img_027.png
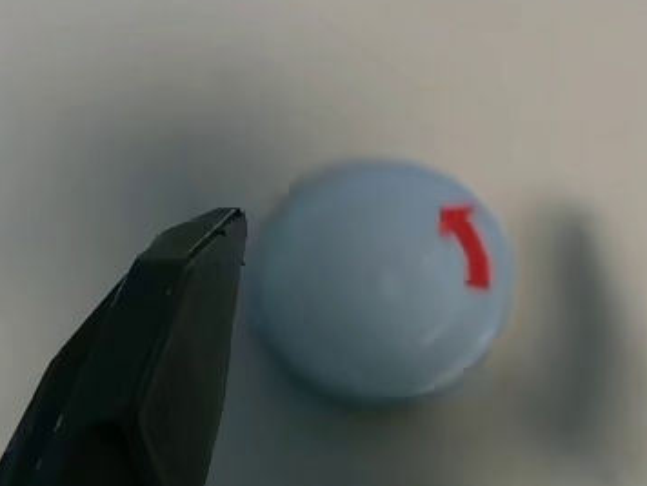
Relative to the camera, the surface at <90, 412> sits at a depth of 8.2cm.
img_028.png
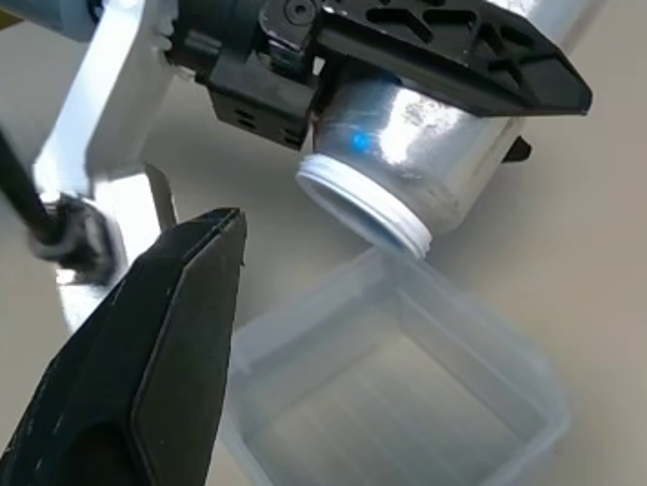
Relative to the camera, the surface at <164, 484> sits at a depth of 9.0cm.
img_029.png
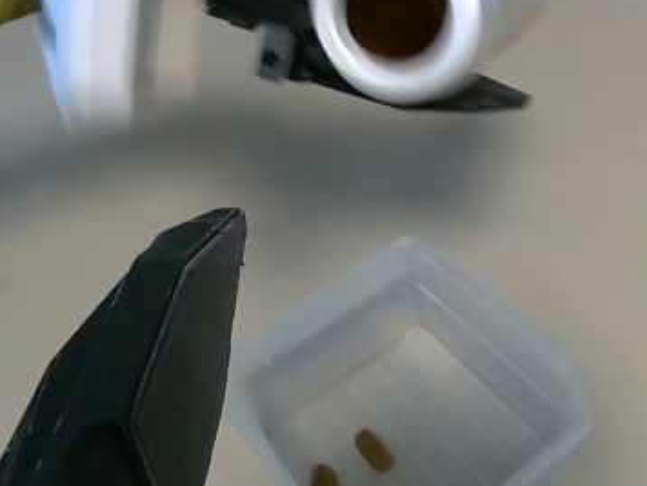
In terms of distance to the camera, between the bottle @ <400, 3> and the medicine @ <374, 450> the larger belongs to the medicine.
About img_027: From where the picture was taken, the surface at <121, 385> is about 8.5cm away.
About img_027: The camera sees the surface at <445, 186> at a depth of 15.7cm.
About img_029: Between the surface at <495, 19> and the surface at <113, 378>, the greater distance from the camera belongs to the surface at <495, 19>.
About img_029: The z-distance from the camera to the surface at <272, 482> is 29.7cm.
